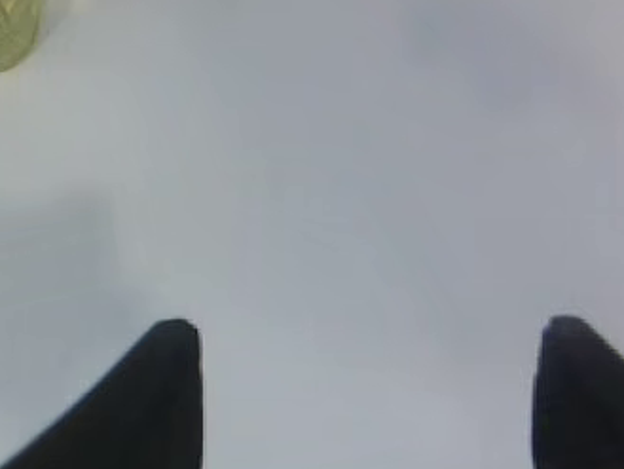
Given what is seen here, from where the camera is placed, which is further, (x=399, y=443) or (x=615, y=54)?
(x=615, y=54)

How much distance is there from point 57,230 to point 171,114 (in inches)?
2.29

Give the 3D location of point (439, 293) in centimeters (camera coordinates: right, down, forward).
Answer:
(4.8, 2.2, 35.2)

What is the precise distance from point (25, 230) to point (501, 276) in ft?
0.576

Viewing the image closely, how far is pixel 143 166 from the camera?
0.346 metres

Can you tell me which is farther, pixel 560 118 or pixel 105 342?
pixel 560 118

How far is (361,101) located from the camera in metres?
0.359

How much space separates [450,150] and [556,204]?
1.84 inches

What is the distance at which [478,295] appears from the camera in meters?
0.354

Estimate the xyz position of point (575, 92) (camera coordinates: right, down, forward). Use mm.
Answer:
(107, -57, 369)

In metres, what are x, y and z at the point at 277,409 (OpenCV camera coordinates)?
(-0.012, 0.061, 0.340)

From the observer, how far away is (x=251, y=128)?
352 millimetres

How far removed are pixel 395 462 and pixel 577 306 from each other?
0.296 feet

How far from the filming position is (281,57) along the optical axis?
14.07 inches

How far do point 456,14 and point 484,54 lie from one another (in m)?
0.020

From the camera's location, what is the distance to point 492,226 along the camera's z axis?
0.358m

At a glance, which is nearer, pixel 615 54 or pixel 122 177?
pixel 122 177

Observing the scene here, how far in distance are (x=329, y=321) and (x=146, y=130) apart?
98mm

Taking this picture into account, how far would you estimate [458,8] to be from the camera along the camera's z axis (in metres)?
0.369

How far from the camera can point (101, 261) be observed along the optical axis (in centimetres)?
34.0

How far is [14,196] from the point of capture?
34.0cm
